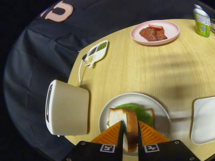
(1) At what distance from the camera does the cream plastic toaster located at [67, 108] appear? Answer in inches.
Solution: Approximately 10.6 in.
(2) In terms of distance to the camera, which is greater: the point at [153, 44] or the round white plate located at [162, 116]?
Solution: I'd go with the point at [153, 44].
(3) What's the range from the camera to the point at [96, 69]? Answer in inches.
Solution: About 16.3 in from the camera.
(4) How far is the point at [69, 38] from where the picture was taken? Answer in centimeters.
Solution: Around 81.8 cm.
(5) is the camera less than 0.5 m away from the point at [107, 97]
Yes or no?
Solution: Yes.
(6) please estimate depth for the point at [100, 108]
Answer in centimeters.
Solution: Maybe 30.2 cm.
